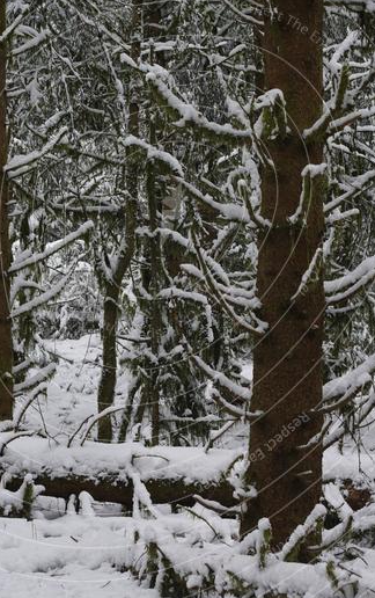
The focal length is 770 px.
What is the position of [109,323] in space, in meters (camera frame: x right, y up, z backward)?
(-0.98, -0.31, -9.63)

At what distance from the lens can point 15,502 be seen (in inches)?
211

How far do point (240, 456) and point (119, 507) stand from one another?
2.03 metres

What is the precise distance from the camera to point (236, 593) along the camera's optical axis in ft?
11.6

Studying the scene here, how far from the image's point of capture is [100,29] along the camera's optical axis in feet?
24.0

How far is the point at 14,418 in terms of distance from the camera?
7.24 meters

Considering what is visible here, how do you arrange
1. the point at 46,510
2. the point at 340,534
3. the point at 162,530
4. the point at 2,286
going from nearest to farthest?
the point at 340,534, the point at 162,530, the point at 46,510, the point at 2,286

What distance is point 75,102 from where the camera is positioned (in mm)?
8456

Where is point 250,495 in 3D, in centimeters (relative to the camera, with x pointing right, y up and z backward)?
(29, -92, -368)

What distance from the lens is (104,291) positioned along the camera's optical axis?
937cm

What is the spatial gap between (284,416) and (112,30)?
5594 mm

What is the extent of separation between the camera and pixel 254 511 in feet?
12.4

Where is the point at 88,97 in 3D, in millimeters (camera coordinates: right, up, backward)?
(-1177, 2387, -8985)

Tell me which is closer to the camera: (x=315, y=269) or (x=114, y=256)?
(x=315, y=269)

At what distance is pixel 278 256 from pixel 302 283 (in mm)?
278

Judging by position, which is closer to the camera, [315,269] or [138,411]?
[315,269]

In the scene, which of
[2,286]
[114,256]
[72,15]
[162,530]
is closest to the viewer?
[162,530]

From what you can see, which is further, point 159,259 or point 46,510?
point 159,259

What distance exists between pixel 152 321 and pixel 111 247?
1.69m

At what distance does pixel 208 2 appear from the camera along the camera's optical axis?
7646 millimetres

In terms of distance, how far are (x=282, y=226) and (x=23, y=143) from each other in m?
6.81

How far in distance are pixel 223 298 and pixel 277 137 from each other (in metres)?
0.79

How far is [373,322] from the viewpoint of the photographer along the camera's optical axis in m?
7.46
